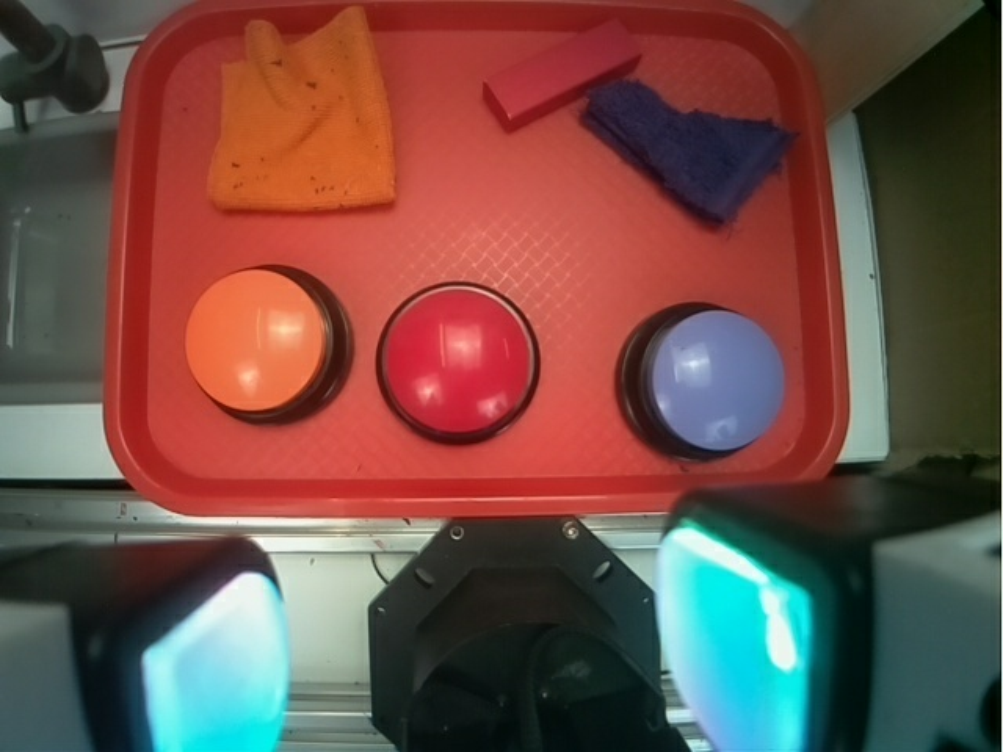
[INFO] the red button at [456, 361] breadth: 8.1cm
[INFO] measured distance the dark blue cloth at [691, 143] to the red button at [456, 361]: 18.2cm
[INFO] lens-to-red button at [456, 361] distance: 25.6cm
